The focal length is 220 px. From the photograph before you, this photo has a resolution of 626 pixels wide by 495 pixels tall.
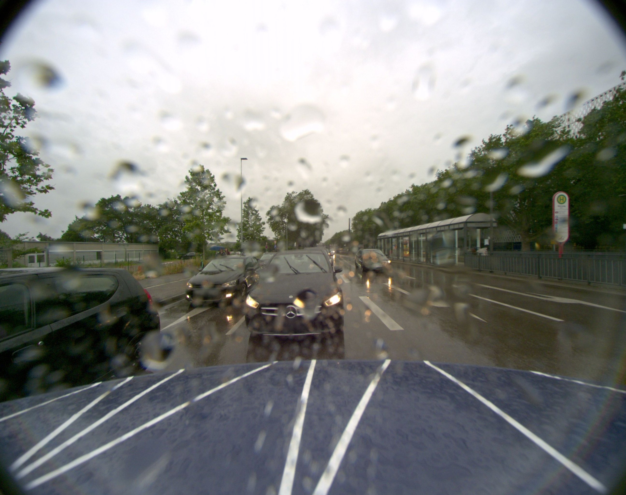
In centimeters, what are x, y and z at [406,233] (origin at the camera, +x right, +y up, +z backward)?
(828, 144, -1969)

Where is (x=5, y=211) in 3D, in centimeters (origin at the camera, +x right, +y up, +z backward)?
(-1027, 127, -732)

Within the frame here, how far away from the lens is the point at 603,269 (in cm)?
635

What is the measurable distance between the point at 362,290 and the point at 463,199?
1646 inches

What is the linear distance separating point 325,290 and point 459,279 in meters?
9.26

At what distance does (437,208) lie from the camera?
163 ft

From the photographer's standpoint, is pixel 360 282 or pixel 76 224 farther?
pixel 76 224

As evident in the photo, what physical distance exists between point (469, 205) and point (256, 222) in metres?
38.9

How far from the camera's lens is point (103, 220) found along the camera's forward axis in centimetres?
5449

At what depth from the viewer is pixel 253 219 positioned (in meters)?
31.3

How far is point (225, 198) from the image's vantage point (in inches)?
767

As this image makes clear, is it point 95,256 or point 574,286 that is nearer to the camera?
point 574,286

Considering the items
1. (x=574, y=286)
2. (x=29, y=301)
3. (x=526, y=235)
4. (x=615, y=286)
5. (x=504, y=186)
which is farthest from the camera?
(x=526, y=235)

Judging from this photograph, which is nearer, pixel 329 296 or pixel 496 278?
pixel 329 296

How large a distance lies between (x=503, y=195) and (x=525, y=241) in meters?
9.13

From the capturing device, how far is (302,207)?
5921 centimetres

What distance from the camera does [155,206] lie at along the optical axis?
58.5m

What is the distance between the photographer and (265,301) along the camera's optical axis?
3.69m

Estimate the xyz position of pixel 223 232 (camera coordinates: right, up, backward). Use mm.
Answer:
(-8405, 1586, -20385)

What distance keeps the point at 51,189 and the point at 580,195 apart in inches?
1843

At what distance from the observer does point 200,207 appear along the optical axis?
18.6 metres

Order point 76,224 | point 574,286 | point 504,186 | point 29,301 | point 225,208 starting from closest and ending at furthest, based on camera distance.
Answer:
point 29,301 → point 574,286 → point 225,208 → point 504,186 → point 76,224

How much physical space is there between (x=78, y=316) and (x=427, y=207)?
59743mm
